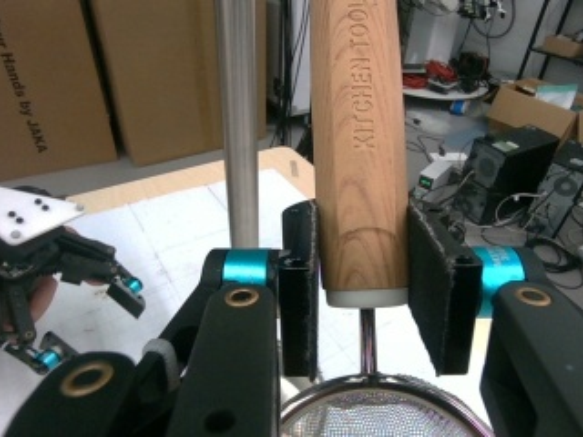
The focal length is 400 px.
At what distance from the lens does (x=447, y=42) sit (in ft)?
9.877

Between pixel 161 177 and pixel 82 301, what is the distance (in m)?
0.318

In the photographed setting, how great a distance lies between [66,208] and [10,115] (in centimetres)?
173.0

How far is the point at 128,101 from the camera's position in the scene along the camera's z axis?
1.815m

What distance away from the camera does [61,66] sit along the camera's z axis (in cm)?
169.8

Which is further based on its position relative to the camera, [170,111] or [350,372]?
[170,111]

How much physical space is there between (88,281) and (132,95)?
163.7cm

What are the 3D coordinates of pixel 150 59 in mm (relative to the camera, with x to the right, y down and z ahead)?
(-610, -694, 1764)

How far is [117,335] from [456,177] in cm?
185.7

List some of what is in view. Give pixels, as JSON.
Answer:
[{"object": "small wire-mesh strainer", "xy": [379, 416]}]

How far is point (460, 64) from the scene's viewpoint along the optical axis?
311.6 cm

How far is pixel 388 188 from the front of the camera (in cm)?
8.4

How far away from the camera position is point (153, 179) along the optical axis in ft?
2.452

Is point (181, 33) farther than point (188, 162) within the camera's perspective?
No

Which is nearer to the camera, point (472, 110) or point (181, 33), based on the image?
point (181, 33)

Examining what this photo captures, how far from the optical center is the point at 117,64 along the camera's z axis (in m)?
1.712

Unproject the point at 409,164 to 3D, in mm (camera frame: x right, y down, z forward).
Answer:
(674, -307, 2220)

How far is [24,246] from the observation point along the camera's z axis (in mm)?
335
